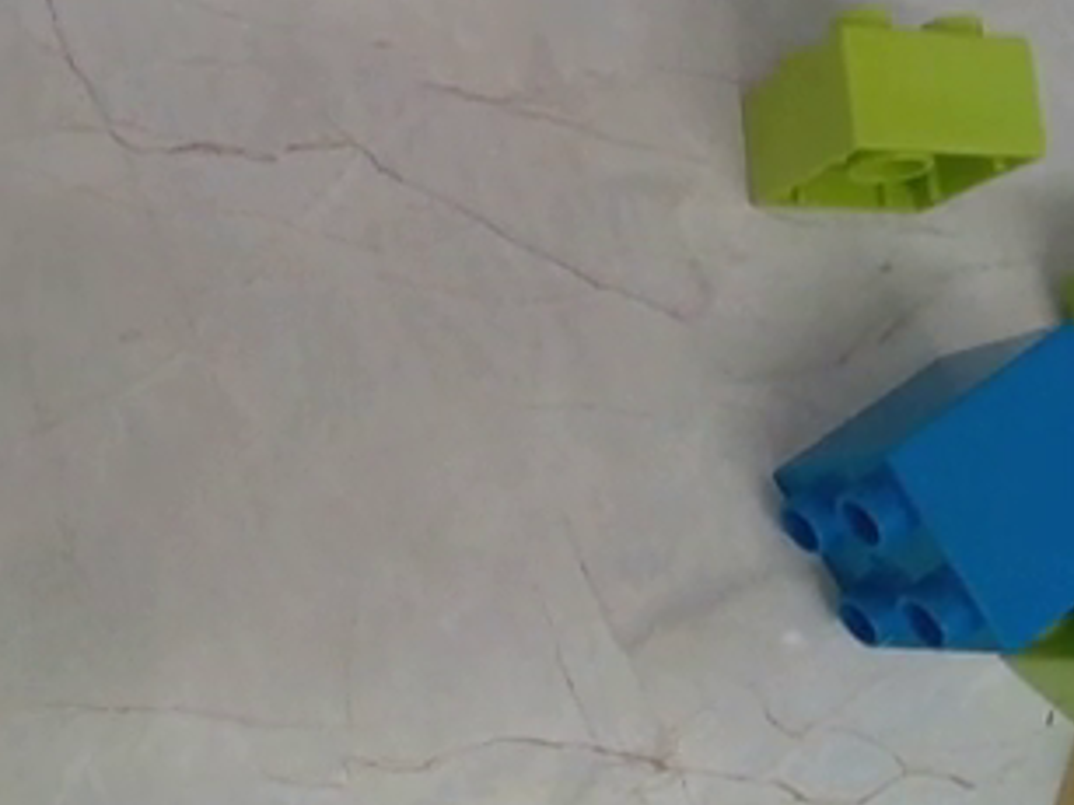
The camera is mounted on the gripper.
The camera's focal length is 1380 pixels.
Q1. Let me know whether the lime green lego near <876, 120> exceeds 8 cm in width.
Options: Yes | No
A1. No

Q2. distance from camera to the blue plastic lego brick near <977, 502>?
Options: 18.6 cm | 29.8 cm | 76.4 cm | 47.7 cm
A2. 18.6 cm

